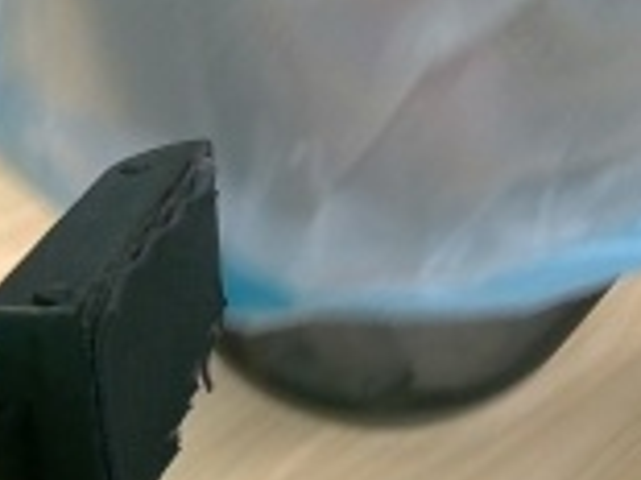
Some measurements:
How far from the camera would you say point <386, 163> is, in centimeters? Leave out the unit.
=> 16.5
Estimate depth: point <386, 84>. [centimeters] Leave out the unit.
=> 14.6
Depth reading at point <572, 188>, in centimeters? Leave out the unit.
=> 18.1
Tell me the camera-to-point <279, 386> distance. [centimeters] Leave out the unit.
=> 35.9
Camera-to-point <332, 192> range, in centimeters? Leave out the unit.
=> 17.5
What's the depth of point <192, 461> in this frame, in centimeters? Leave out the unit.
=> 35.1
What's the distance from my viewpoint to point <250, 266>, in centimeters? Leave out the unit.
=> 19.6
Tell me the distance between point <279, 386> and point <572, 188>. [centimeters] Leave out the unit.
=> 20.1
